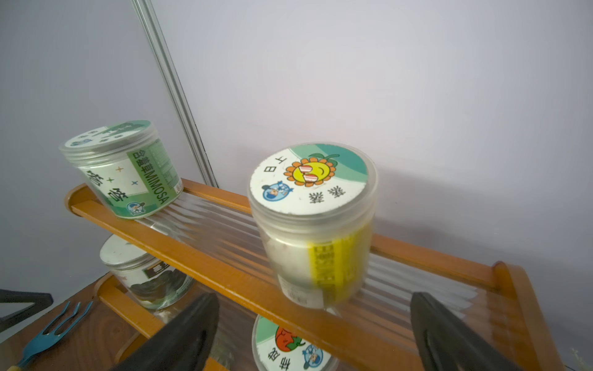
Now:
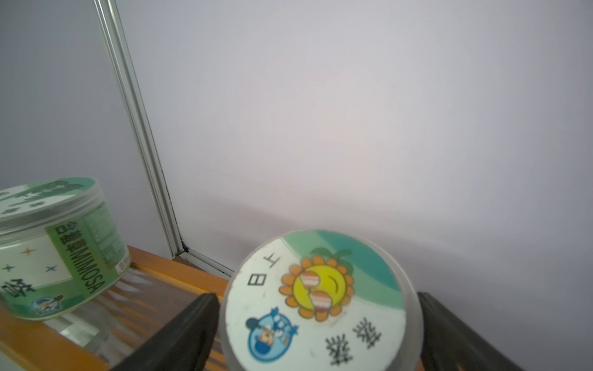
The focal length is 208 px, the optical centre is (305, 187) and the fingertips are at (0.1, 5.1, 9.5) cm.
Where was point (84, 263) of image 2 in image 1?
[154, 182]
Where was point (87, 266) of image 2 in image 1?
[156, 184]
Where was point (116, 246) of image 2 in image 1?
[172, 173]
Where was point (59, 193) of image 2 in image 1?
[129, 130]
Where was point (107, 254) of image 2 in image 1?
[167, 177]
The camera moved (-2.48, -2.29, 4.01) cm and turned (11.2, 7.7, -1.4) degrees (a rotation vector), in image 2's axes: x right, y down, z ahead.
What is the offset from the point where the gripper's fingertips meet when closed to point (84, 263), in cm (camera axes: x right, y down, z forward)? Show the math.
Same point in image 1: (154, 182)
Lens distortion: small, but non-square pixels can throw off triangulation
Depth ≈ 15.8 cm
Right of the camera ≈ -16.9 cm
Down from the camera ≈ 5.4 cm
From the fingertips = (right, down, depth) - fingertips = (-16.9, 5.4, 15.8) - (0.1, 5.1, 9.5) = (-17.0, 0.3, 6.3) cm
If I closed now, would that point be between the fingertips? no
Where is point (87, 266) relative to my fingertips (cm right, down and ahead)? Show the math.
Same point in image 1: (156, 184)
Lens distortion: small, but non-square pixels can throw off triangulation
Depth ≈ 16.0 cm
Right of the camera ≈ -16.9 cm
Down from the camera ≈ 5.7 cm
From the fingertips = (right, down, depth) - fingertips = (-16.9, 5.7, 16.0) - (0.1, 5.1, 9.5) = (-17.0, 0.6, 6.5) cm
If I closed now, would that point be between the fingertips? no
